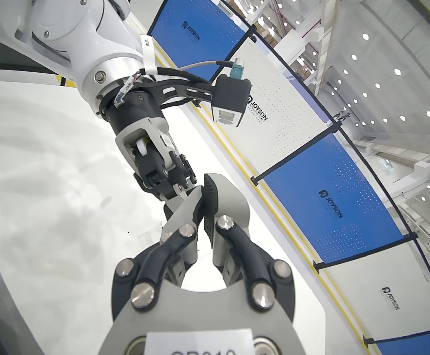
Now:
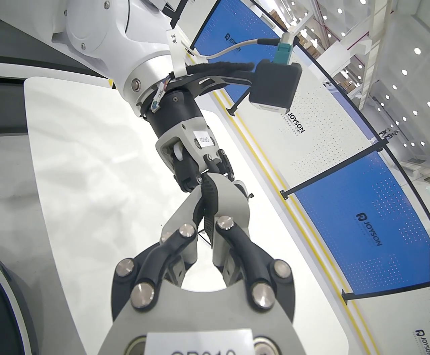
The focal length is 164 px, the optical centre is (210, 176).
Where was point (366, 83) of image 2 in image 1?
[320, 69]
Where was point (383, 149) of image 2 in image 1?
[337, 130]
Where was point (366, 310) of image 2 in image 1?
[337, 276]
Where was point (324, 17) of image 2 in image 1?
[279, 5]
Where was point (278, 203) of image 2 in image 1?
[250, 190]
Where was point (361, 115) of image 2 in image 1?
[317, 101]
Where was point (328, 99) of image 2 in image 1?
[286, 86]
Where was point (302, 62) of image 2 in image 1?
[260, 51]
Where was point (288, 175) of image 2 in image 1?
[256, 163]
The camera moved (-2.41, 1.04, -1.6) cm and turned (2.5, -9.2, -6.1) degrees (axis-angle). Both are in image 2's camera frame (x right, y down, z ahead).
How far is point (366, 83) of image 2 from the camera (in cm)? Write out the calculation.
Match in image 1: (320, 69)
Lens distortion: too large to triangulate
Estimated depth ≈ 422.9 cm
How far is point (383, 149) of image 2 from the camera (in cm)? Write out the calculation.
Match in image 1: (337, 130)
Lens distortion: too large to triangulate
Estimated depth ≈ 136.6 cm
